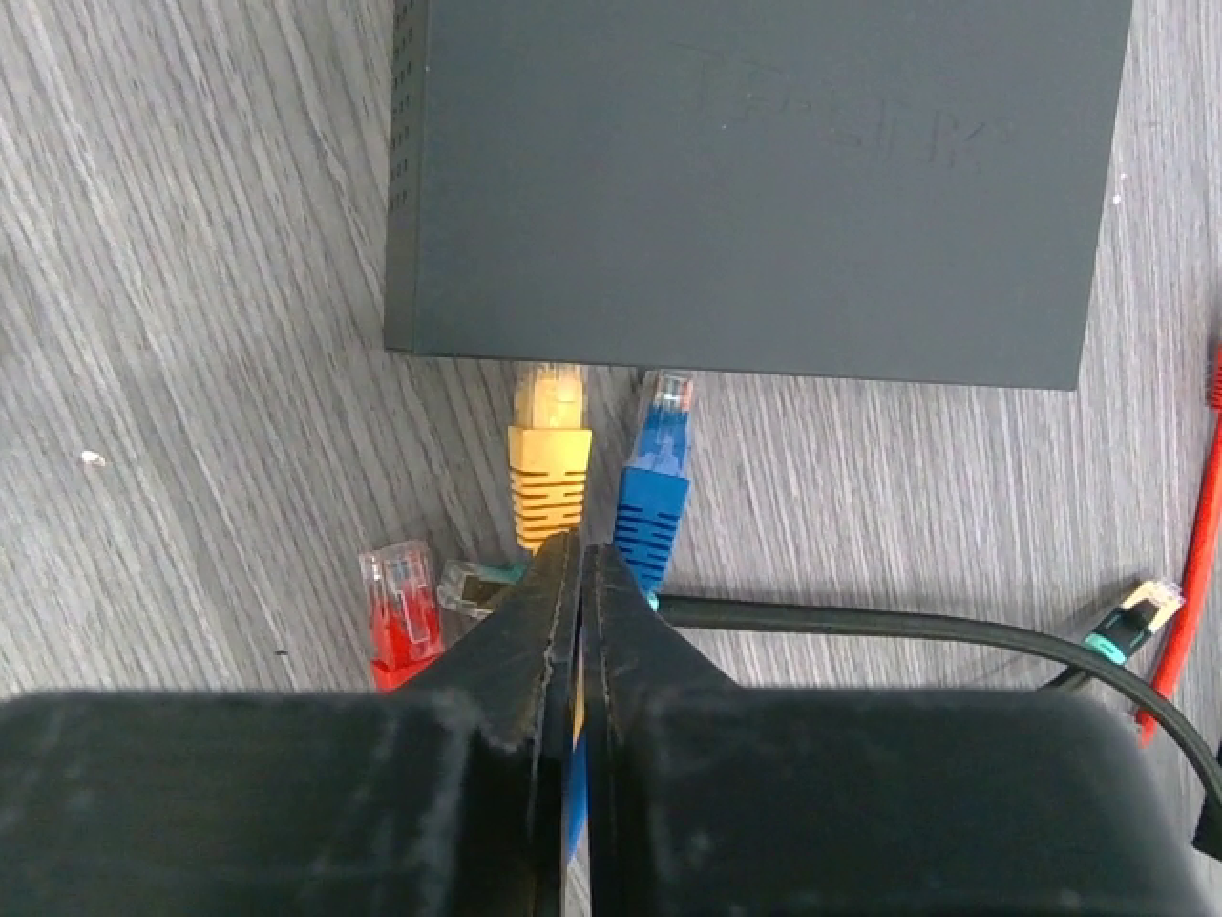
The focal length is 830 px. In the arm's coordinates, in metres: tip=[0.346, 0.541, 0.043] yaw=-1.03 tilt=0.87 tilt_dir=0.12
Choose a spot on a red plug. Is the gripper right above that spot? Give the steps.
Red plug: pixel (400, 608)
Spot straight below the gripper: (535, 533)
Gap right in the image ~ -0.030 m
Gap up in the image ~ -0.010 m
Image right, in the arm's axes = (cos(yaw), sin(yaw)) = (cos(-1.03), sin(-1.03)) = (0.515, -0.857)
Image up, in the arm's axes = (-sin(yaw), cos(yaw)) = (0.857, 0.515)
Move = gap right * image right + gap up * image up = -0.030 * (0.515, -0.857) + (-0.010) * (0.857, 0.515) = (-0.024, 0.021) m
New position = tip + move = (0.346, 0.541) + (-0.024, 0.021) = (0.322, 0.562) m
Distance to move = sqrt((-0.024)**2 + 0.021**2) = 0.032 m
Lined up (within 0.02 m)? 0.032 >= 0.02, so no
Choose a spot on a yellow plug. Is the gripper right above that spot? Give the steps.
Yellow plug: pixel (547, 469)
Spot straight below the gripper: (535, 533)
Gap right in the image ~ -0.005 m
Gap up in the image ~ 0.016 m
Image right, in the arm's axes = (cos(yaw), sin(yaw)) = (cos(-1.03), sin(-1.03)) = (0.515, -0.857)
Image up, in the arm's axes = (-sin(yaw), cos(yaw)) = (0.857, 0.515)
Move = gap right * image right + gap up * image up = -0.005 * (0.515, -0.857) + 0.016 * (0.857, 0.515) = (0.011, 0.013) m
New position = tip + move = (0.346, 0.541) + (0.011, 0.013) = (0.357, 0.554) m
Distance to move = sqrt(0.011**2 + 0.013**2) = 0.017 m
Lined up (within 0.02 m)? 0.017 < 0.02, so yes
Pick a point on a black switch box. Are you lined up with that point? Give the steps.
Black switch box: pixel (757, 182)
Spot straight below the gripper: (535, 533)
Gap right in the image ~ 0.031 m
Gap up in the image ~ 0.067 m
Image right, in the arm's axes = (cos(yaw), sin(yaw)) = (cos(-1.03), sin(-1.03)) = (0.515, -0.857)
Image up, in the arm's axes = (-sin(yaw), cos(yaw)) = (0.857, 0.515)
Move = gap right * image right + gap up * image up = 0.031 * (0.515, -0.857) + 0.067 * (0.857, 0.515) = (0.073, 0.008) m
New position = tip + move = (0.346, 0.541) + (0.073, 0.008) = (0.419, 0.549) m
Distance to move = sqrt(0.073**2 + 0.008**2) = 0.073 m
Lined up (within 0.02 m)? 0.073 >= 0.02, so no
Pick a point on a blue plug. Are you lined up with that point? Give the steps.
Blue plug: pixel (659, 480)
Spot straight below the gripper: (535, 533)
Gap right in the image ~ 0.021 m
Gap up in the image ~ 0.012 m
Image right, in the arm's axes = (cos(yaw), sin(yaw)) = (cos(-1.03), sin(-1.03)) = (0.515, -0.857)
Image up, in the arm's axes = (-sin(yaw), cos(yaw)) = (0.857, 0.515)
Move = gap right * image right + gap up * image up = 0.021 * (0.515, -0.857) + 0.012 * (0.857, 0.515) = (0.021, -0.012) m
New position = tip + move = (0.346, 0.541) + (0.021, -0.012) = (0.367, 0.529) m
Distance to move = sqrt(0.021**2 + (-0.012)**2) = 0.024 m
Lined up (within 0.02 m)? 0.024 >= 0.02, so no
